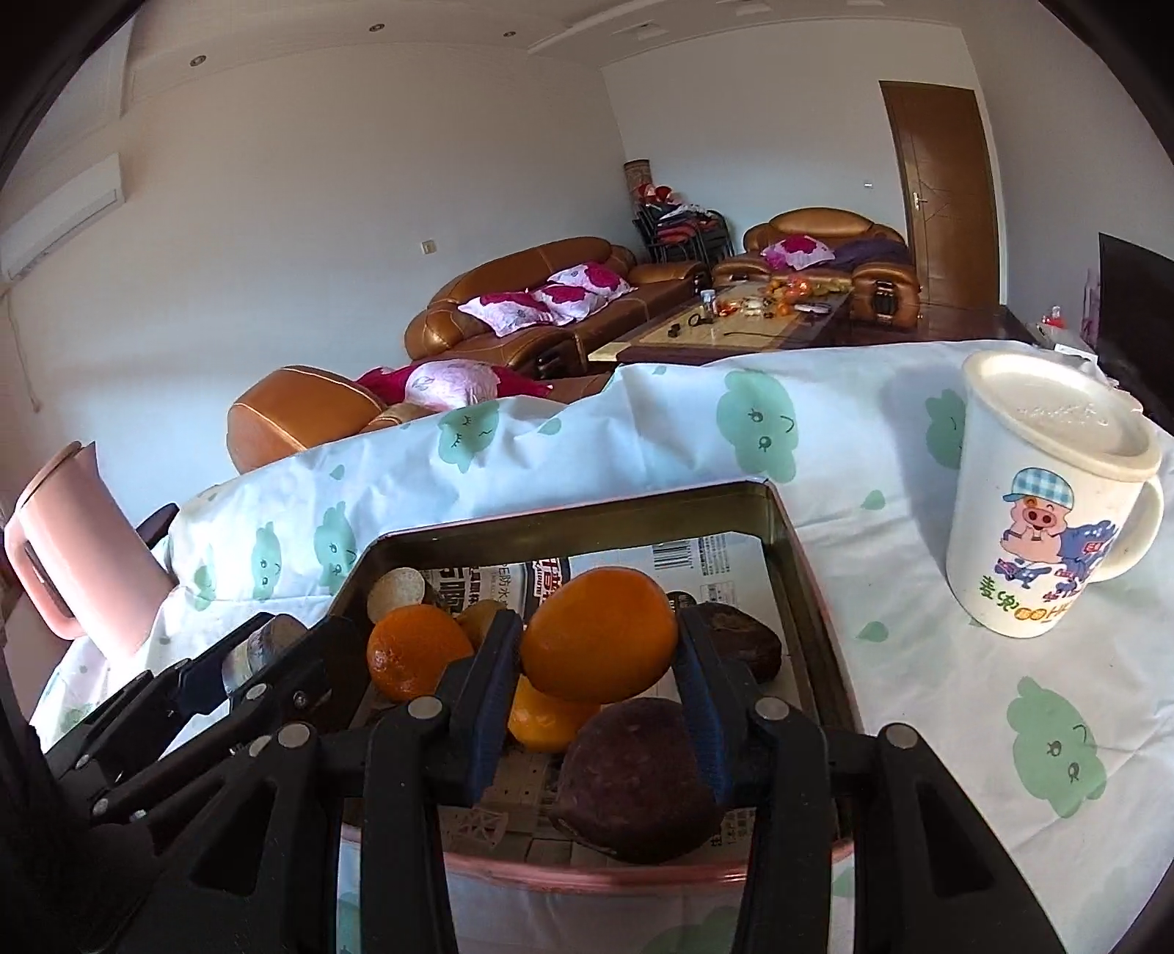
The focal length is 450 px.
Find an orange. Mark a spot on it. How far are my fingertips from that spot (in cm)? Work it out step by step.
Where the fingertips would meet: pixel (595, 629), depth ≈ 12.9 cm
Orange: pixel (601, 641), depth ≈ 9.9 cm
Forward = object depth − fingertip depth = 9.9 − 12.9 = -3.0 cm
Right of the fingertips ≈ 0.1 cm
Down from the fingertips ≈ -0.6 cm
Straight-line distance = √(forward² + right² + down²) = √((-3.0)² + 0.1² + (-0.6)²) = 3.1 cm
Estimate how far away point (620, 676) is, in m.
0.099
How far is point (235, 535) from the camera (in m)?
0.305
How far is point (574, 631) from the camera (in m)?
0.101
